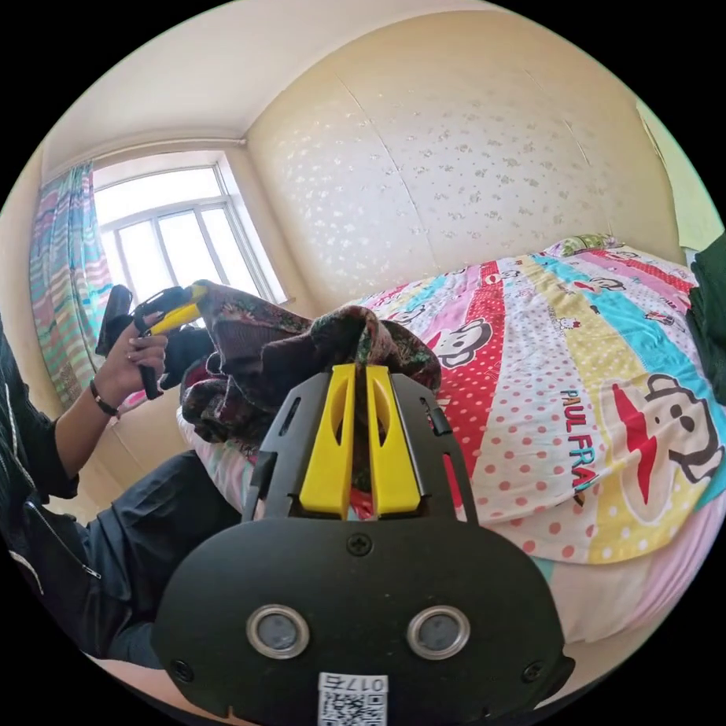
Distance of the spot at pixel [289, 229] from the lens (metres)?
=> Somewhere near 2.062m.
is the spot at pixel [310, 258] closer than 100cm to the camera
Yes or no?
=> no
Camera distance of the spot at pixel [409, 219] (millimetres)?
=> About 1517mm from the camera.
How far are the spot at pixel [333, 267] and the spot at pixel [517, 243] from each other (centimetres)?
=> Somewhere around 163.2cm.
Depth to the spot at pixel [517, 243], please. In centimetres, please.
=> Estimated at 120.1cm.
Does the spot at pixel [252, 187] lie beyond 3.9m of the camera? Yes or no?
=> no
